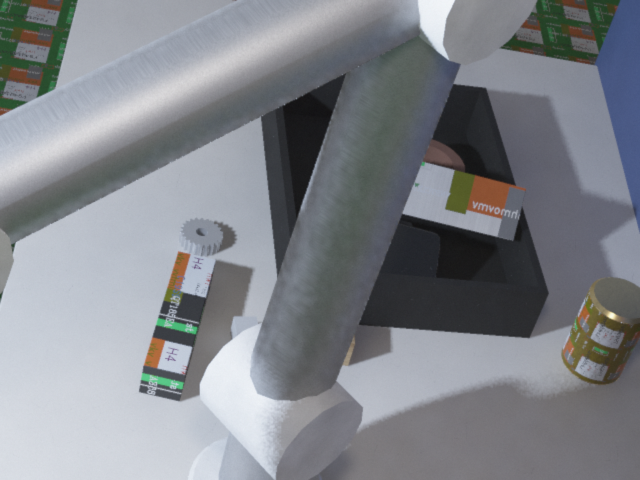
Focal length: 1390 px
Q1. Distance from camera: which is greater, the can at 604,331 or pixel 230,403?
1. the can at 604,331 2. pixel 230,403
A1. 1

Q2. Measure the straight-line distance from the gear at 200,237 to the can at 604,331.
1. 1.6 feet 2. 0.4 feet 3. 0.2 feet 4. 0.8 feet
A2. 1

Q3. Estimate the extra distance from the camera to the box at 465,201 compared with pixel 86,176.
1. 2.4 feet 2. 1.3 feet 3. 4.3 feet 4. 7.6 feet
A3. 1

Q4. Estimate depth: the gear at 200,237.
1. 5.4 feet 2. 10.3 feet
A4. 1

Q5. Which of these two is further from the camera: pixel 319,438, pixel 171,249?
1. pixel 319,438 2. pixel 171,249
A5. 2

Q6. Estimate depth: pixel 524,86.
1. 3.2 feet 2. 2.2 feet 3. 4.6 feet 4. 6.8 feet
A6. 4

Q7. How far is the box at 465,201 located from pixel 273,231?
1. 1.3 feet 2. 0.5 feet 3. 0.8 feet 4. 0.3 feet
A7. 3

